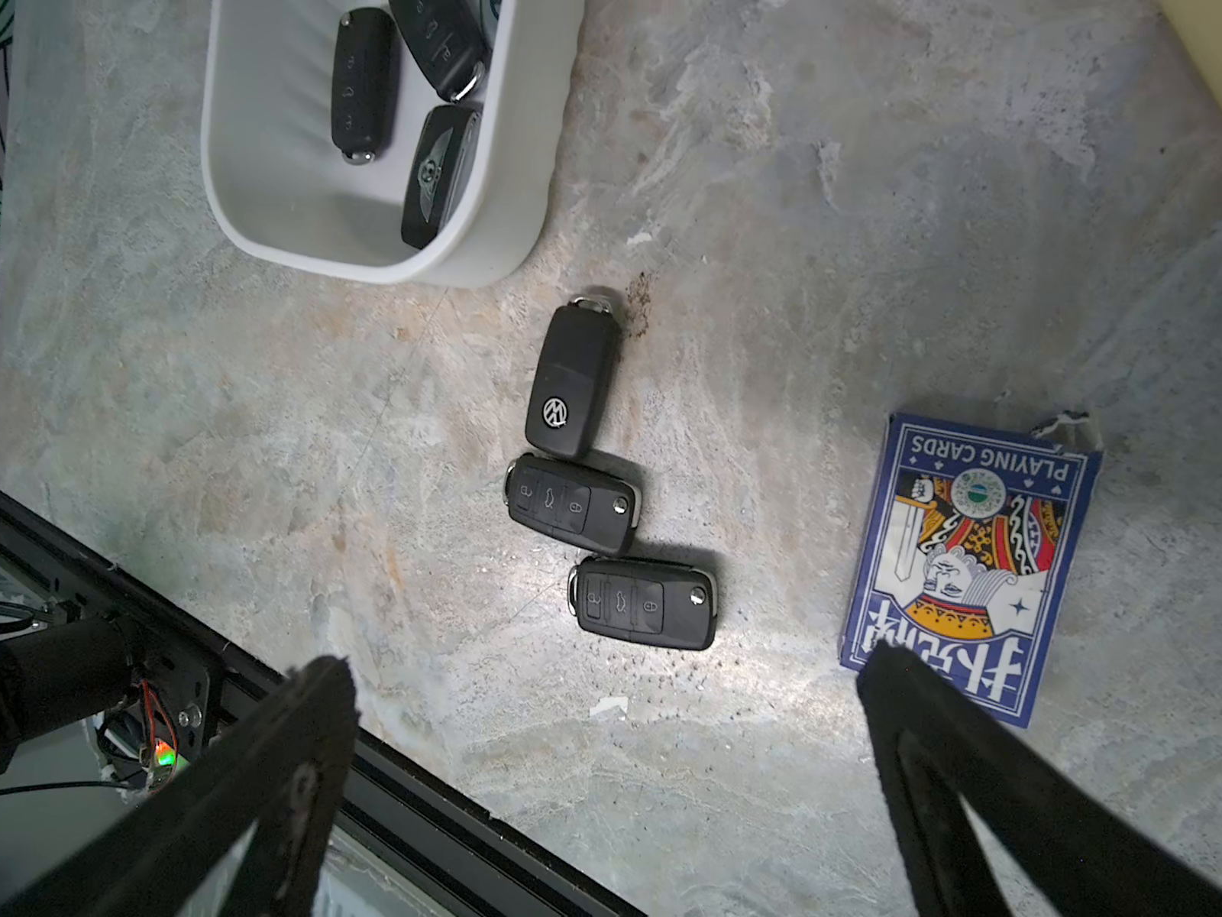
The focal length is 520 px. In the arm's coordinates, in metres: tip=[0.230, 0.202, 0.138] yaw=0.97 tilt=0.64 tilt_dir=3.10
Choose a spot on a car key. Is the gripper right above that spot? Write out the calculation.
Car key: pixel (648, 603)
Going straight down, the gripper lands at: (725, 604)
Gap right in the image ≈ -0.029 m
Gap up in the image ≈ 0.000 m
Image right, in the arm's axes = (cos(yaw), sin(yaw)) = (cos(0.97), sin(0.97)) = (0.565, 0.825)
Image up, in the arm's axes = (-sin(yaw), cos(yaw)) = (-0.825, 0.565)
Move = gap right × image right + gap up × image up = -0.029 × (0.565, 0.825) + 0.000 × (-0.825, 0.565) = (-0.016, -0.024) m
New position = tip + move = (0.230, 0.202) + (-0.016, -0.024) = (0.214, 0.178) m
Length of the move = √((-0.016)² + (-0.024)²) = 0.029 m
Lined up (within 0.02 m)? 0.029 ≥ 0.02, so no
